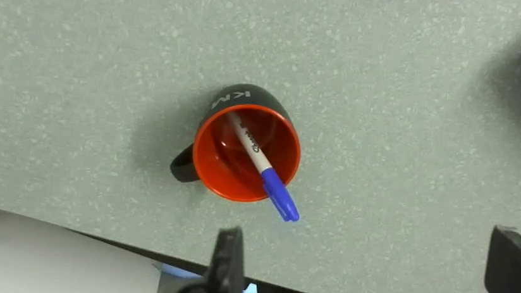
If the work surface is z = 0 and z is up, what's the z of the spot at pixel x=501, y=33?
Its height is 0.0 centimetres.

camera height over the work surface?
It's 43.1 centimetres up.

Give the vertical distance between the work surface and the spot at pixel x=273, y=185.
Its height is 9.4 centimetres.

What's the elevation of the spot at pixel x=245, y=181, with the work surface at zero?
It's 5.8 centimetres up.

